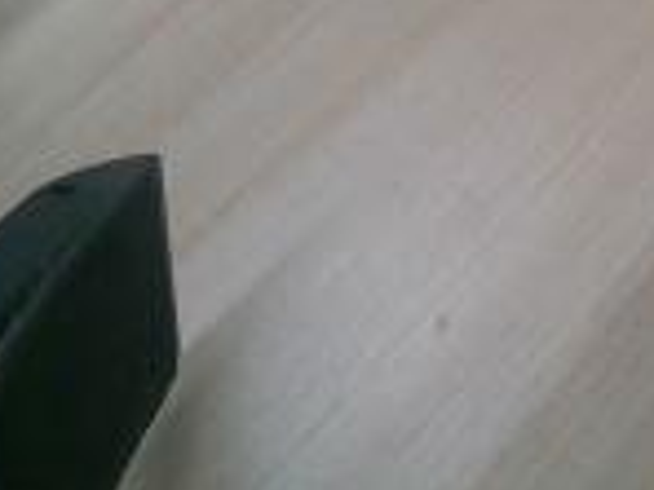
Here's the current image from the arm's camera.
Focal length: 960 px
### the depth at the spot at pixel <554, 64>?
0.137 m or so.

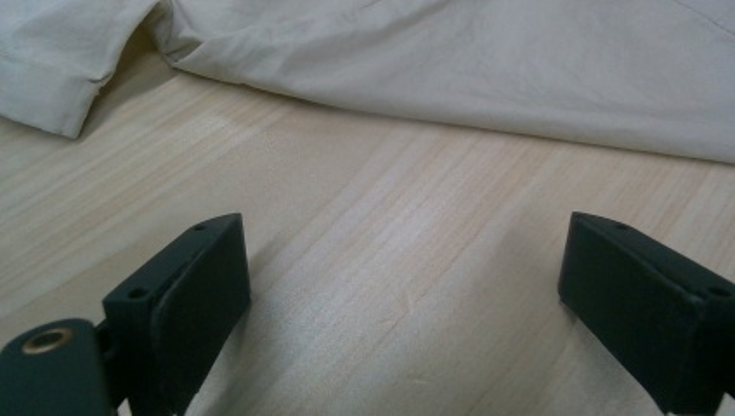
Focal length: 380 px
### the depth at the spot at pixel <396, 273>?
0.104 m or so.

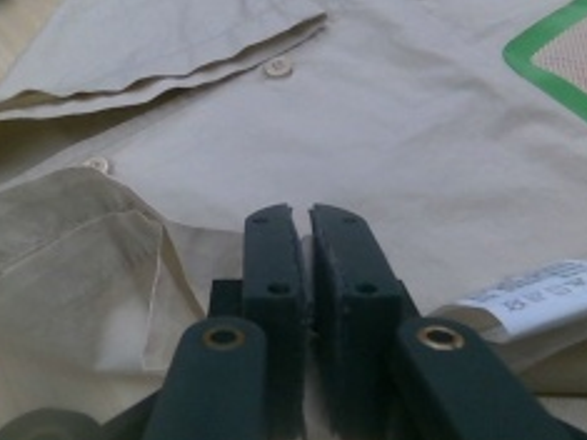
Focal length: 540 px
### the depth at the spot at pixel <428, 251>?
0.156 m or so.

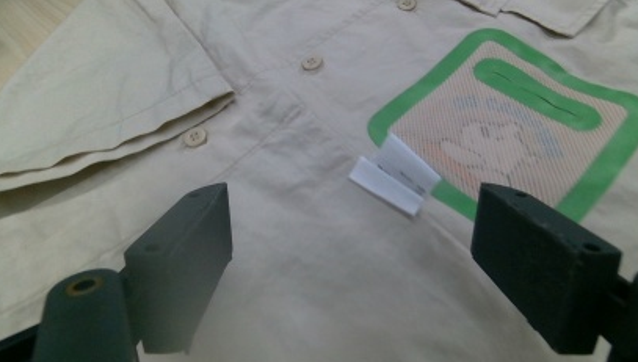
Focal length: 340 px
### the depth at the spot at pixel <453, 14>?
0.196 m or so.

